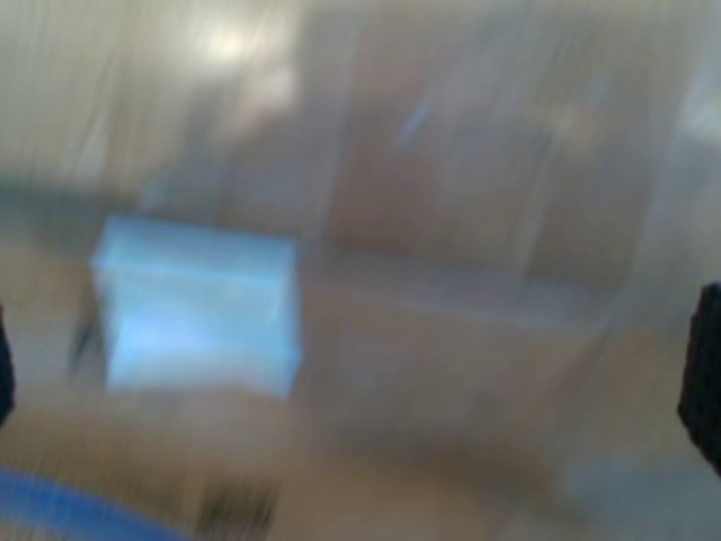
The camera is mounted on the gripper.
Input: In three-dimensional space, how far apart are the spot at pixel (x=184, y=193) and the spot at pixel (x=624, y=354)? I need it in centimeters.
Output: 19.5 cm
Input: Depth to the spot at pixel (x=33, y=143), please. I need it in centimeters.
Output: 25.9 cm
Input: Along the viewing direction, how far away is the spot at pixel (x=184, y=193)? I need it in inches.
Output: 10.5 in
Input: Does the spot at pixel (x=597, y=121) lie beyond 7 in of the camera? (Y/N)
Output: Y
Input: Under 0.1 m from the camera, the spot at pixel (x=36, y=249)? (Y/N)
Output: N
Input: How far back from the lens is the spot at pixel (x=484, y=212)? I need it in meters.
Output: 0.276 m
